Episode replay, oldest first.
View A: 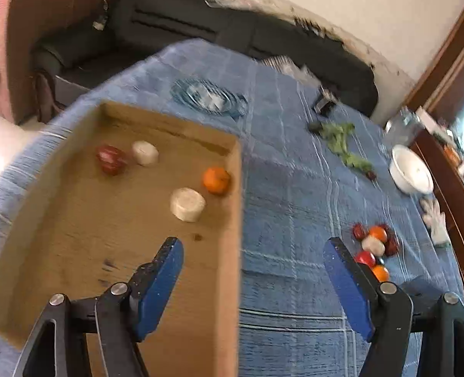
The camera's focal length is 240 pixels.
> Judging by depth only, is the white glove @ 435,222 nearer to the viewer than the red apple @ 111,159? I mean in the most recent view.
no
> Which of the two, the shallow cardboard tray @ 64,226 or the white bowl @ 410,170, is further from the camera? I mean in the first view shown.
white bowl
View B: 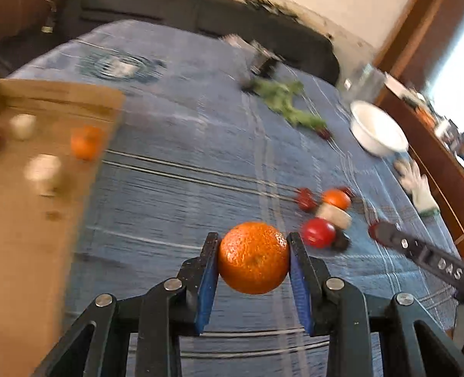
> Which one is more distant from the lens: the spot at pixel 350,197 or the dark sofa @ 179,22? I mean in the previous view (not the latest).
dark sofa @ 179,22
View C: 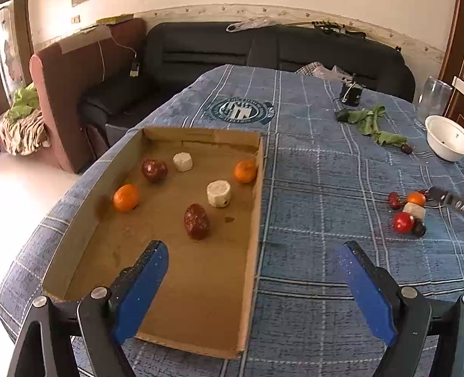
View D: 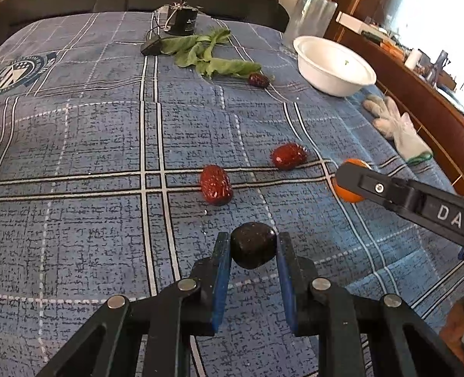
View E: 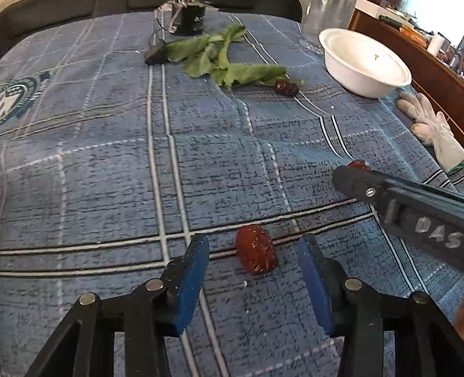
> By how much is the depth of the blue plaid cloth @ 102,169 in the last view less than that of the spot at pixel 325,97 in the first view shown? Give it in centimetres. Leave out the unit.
39.1
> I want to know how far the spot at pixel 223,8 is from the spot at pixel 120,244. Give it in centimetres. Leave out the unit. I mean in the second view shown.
134.0
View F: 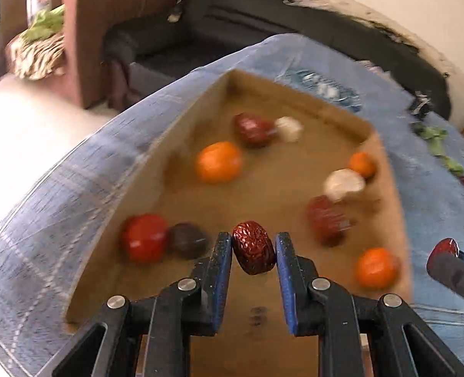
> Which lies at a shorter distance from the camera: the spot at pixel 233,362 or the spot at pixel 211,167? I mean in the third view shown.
spot at pixel 233,362
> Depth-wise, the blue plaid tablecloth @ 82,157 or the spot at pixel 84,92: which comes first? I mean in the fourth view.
blue plaid tablecloth @ 82,157
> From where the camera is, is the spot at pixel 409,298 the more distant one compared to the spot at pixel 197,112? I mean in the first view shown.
no
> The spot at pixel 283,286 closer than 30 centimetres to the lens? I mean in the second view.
yes
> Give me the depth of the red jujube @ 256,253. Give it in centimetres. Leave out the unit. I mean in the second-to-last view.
12.3
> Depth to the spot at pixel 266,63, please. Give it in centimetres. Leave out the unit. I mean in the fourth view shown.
35.0
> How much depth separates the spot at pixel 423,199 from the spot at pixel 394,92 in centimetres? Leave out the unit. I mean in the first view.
84.9
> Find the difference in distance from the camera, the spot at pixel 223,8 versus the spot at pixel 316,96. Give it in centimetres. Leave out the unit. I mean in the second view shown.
49.2
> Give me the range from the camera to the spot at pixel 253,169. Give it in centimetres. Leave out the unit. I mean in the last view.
21.5
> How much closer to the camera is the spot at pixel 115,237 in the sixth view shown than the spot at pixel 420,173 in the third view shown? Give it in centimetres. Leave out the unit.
21.7
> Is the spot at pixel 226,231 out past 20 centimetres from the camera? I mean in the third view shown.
yes
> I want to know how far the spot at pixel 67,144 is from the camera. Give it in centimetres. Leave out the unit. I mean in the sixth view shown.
111.1
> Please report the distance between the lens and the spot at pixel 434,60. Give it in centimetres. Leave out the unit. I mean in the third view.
100.3
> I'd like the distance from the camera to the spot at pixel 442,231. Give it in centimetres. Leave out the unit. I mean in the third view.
25.3
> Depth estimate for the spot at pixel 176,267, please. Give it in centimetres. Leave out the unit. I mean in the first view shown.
11.2
